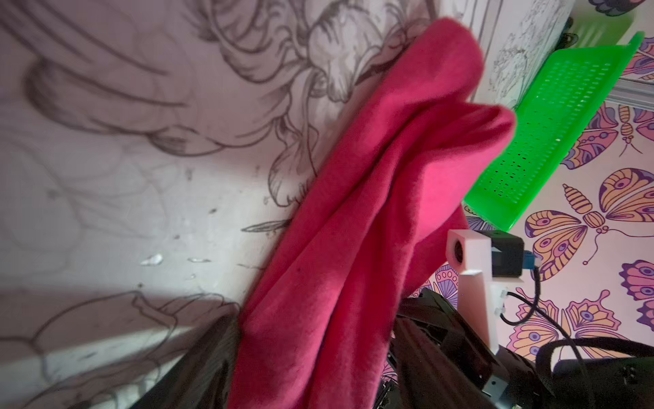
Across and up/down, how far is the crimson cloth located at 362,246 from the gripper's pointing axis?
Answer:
1.9 cm to the right and 2.7 cm up.
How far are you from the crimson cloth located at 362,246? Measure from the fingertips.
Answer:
Roughly 3.7 cm.
